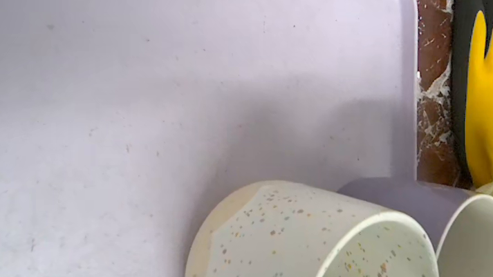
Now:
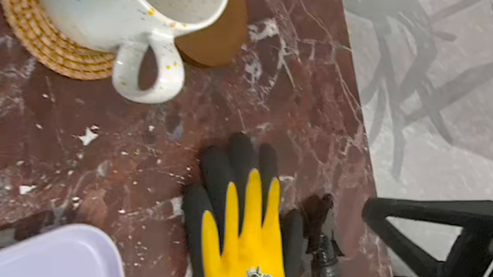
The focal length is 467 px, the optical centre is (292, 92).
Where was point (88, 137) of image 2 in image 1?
out of view
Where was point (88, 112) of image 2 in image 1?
out of view
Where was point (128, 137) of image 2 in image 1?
out of view
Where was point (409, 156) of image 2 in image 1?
out of view
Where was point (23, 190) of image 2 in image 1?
out of view
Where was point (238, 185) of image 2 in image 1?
out of view
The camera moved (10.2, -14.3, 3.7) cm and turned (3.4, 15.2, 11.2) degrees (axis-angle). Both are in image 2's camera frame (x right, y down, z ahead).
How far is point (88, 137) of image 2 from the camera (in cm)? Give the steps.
In image 1: out of view, so can't triangulate
Depth ≈ 31.7 cm
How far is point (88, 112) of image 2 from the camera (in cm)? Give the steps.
In image 1: out of view, so can't triangulate
Depth ≈ 32.0 cm
